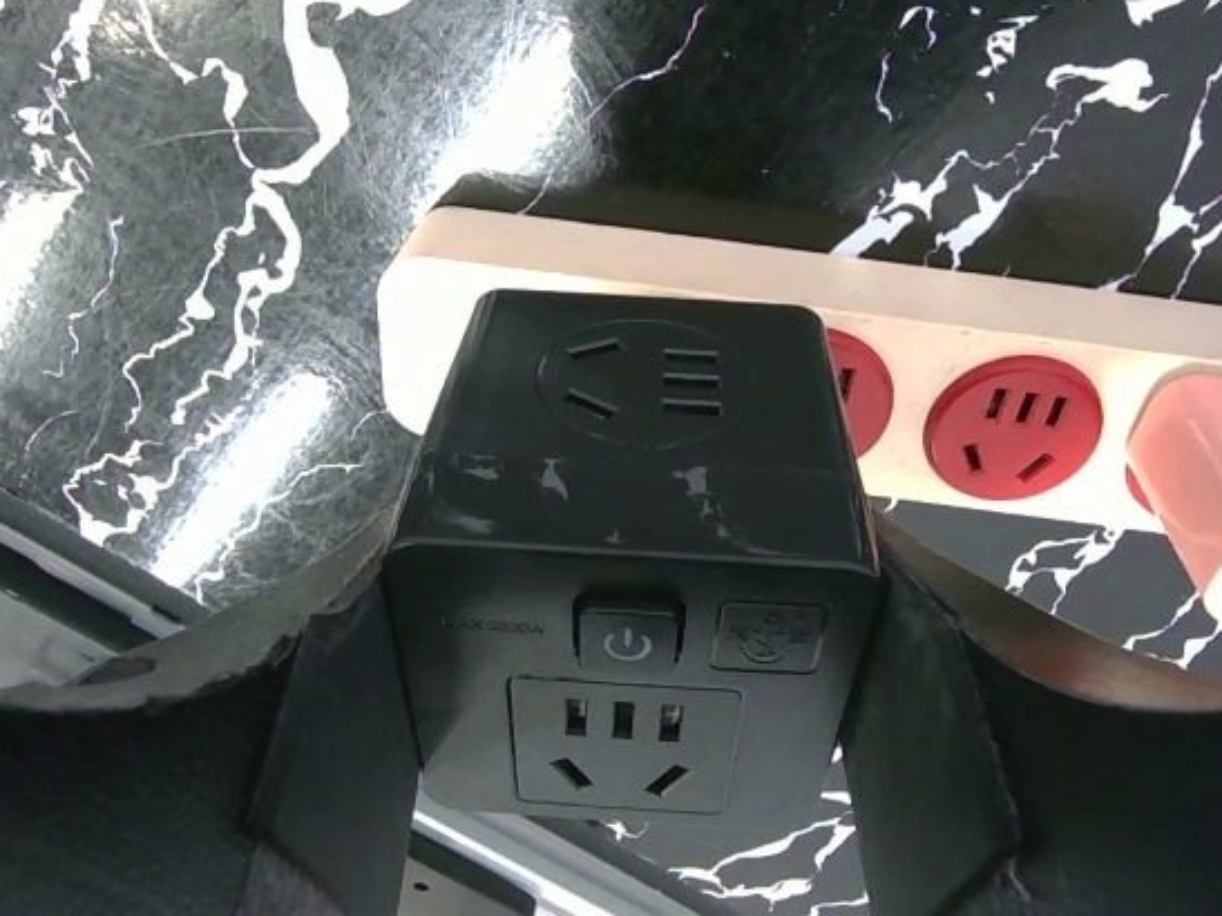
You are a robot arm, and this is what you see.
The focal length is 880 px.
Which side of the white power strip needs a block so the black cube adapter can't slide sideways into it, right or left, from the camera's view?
left
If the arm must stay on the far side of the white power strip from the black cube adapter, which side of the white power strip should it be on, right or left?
right
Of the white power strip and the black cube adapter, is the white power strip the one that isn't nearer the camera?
yes
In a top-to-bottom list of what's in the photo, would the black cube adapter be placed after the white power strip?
yes
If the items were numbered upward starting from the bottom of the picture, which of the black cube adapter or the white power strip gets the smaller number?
the black cube adapter
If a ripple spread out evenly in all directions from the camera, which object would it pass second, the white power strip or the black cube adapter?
the white power strip
